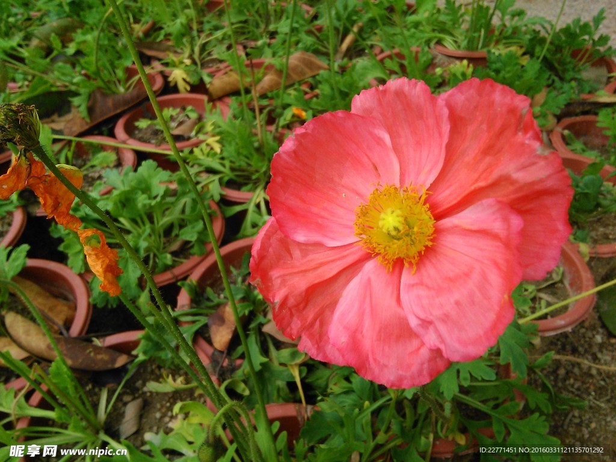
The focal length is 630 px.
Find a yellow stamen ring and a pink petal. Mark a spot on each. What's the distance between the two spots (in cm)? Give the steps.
Yellow stamen ring: at (395, 225), depth: about 20.1 cm
Pink petal: at (505, 169), depth: about 18.3 cm
Offset across the image: about 3.4 cm
Depth offset = 20.1 - 18.3 = 1.8 cm
Distance = sqrt(offset across the image^2 + depth offset^2) = sqrt(3.4^2 + 1.8^2) = 3.8 cm
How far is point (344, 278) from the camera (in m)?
0.213
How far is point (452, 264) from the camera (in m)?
0.195
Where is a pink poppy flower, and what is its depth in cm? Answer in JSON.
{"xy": [411, 227], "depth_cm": 20.4}
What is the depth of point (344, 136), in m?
0.210
